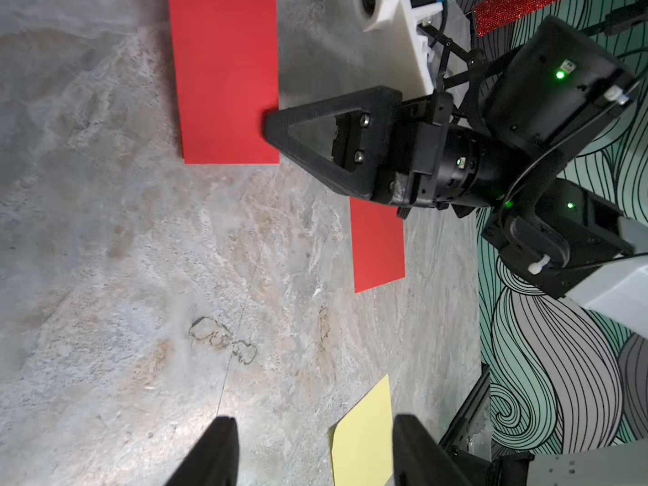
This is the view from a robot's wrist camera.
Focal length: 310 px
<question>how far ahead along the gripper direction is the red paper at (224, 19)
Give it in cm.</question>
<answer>14.2 centimeters</answer>
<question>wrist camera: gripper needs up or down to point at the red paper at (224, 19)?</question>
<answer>up</answer>
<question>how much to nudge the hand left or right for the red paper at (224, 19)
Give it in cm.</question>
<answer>4.9 centimeters left</answer>
